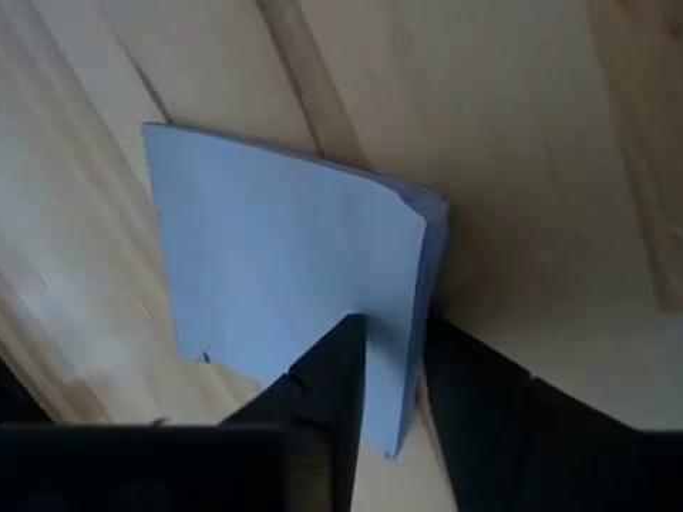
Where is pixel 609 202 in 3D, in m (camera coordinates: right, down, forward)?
(0.043, -0.008, 0.071)

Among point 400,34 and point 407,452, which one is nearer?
point 400,34

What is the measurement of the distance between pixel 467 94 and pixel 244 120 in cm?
4.4

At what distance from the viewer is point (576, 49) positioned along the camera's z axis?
64 mm

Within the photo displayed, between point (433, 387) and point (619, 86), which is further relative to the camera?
point (433, 387)

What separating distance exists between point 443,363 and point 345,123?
4.9 centimetres

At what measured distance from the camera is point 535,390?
0.07 metres

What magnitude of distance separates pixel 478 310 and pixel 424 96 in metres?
0.04

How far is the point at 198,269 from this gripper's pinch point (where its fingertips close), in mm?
55

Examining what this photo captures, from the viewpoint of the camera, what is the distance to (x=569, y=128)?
0.226ft

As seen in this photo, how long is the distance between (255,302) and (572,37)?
3.37 inches

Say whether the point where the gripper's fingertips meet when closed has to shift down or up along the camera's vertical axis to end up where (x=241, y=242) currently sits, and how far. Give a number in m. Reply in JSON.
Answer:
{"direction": "up", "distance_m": 0.023}

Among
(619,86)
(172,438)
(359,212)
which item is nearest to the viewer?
(172,438)

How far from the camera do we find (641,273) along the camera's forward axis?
0.243 feet

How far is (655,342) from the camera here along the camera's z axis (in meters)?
0.08

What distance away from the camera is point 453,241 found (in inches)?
3.43

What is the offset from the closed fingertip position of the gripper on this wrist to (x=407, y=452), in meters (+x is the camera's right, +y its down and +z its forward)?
(0.003, 0.032, 0.012)

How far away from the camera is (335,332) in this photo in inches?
3.66

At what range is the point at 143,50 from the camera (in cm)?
9.7

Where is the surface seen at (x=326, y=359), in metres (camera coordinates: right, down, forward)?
(-0.003, 0.018, 0.080)

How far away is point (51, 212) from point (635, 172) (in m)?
0.15

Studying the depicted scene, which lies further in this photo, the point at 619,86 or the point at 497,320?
the point at 497,320

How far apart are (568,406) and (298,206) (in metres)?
0.06

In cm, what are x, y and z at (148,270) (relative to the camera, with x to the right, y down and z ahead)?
(-5.5, 0.4, 13.3)

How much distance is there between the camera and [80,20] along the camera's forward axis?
102 millimetres

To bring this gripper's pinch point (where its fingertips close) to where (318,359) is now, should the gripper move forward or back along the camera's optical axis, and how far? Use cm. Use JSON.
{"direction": "back", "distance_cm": 2.9}

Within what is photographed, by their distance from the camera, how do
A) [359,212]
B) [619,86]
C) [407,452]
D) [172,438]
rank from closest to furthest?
[172,438] < [619,86] < [359,212] < [407,452]
